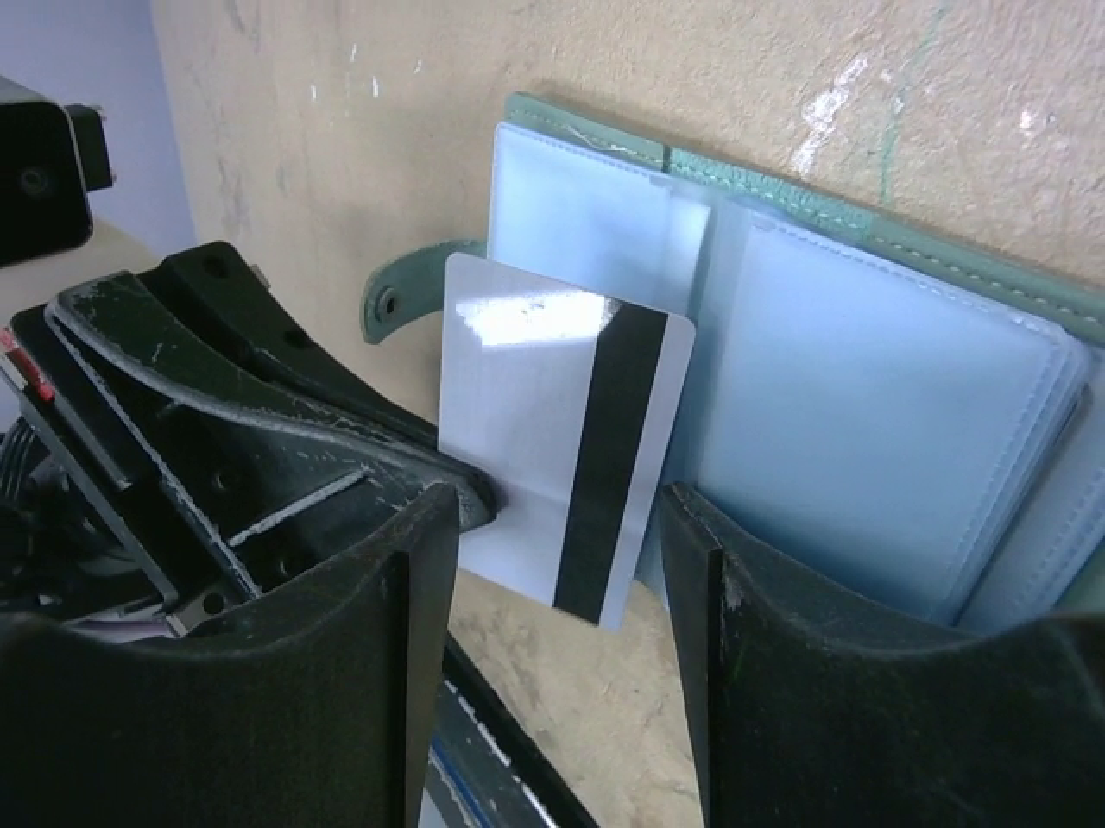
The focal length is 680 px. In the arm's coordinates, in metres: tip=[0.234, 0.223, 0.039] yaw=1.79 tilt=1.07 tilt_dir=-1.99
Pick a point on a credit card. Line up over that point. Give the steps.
Credit card: pixel (536, 397)
Going straight down, the gripper lands at: (574, 490)
Error right in the picture ~ -0.007 m
Error up in the picture ~ 0.021 m
Picture right, in the arm's axes = (cos(yaw), sin(yaw)) = (cos(1.79), sin(1.79)) = (-0.217, 0.976)
Picture up, in the arm's axes = (-sin(yaw), cos(yaw)) = (-0.976, -0.217)
Move = error right * picture right + error up * picture up = -0.007 * (-0.217, 0.976) + 0.021 * (-0.976, -0.217) = (-0.019, -0.011) m
New position = tip + move = (0.234, 0.223) + (-0.019, -0.011) = (0.215, 0.212) m
Length of the move = sqrt((-0.019)**2 + (-0.011)**2) = 0.022 m
Lined up before moving (within 0.02 m)? 0.022 >= 0.02, so no
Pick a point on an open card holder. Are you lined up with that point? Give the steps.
Open card holder: pixel (864, 397)
Going straight down, the gripper lands at: (574, 490)
Error right in the picture ~ 0.059 m
Error up in the picture ~ 0.034 m
Picture right, in the arm's axes = (cos(yaw), sin(yaw)) = (cos(1.79), sin(1.79)) = (-0.217, 0.976)
Picture up, in the arm's axes = (-sin(yaw), cos(yaw)) = (-0.976, -0.217)
Move = error right * picture right + error up * picture up = 0.059 * (-0.217, 0.976) + 0.034 * (-0.976, -0.217) = (-0.046, 0.050) m
New position = tip + move = (0.234, 0.223) + (-0.046, 0.050) = (0.188, 0.273) m
Length of the move = sqrt((-0.046)**2 + 0.050**2) = 0.068 m
Lined up (within 0.02 m)? 0.068 >= 0.02, so no
